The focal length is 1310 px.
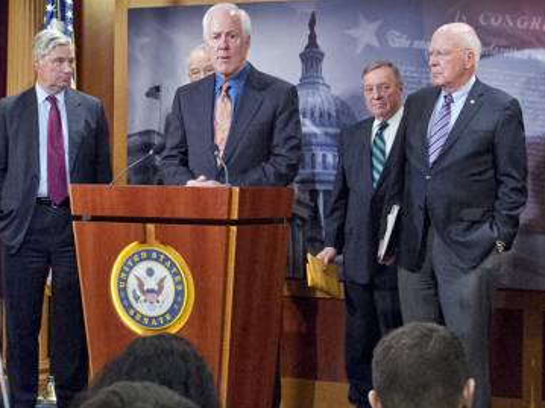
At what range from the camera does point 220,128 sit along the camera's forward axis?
4.89 meters

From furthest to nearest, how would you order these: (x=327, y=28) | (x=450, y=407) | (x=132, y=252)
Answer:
(x=327, y=28), (x=132, y=252), (x=450, y=407)

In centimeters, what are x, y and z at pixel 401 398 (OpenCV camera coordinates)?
(22, 33, 225)

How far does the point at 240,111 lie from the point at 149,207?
76 centimetres

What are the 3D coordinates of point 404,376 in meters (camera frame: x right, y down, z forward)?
(0.23, 0.30, 2.26)

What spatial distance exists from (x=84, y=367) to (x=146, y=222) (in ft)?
5.98

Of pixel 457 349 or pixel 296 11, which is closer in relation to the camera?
pixel 457 349

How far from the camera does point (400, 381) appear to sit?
226 cm

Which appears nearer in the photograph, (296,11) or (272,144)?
(272,144)

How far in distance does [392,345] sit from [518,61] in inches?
148

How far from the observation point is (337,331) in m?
6.40

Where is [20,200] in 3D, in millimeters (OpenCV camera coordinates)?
(-1087, -13, 5709)

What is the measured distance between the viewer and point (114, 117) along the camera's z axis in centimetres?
688

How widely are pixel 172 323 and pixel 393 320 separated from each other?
186 cm

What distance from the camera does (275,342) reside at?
4.49 m

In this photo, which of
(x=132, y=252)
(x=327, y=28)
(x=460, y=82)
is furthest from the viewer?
(x=327, y=28)

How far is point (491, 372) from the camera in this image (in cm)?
604

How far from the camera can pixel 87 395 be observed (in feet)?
7.11

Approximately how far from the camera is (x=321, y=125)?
6.36 meters

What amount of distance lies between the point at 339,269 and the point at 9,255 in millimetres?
1537

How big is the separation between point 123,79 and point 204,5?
1.93ft

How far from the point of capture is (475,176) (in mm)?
5087

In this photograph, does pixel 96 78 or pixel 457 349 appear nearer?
pixel 457 349
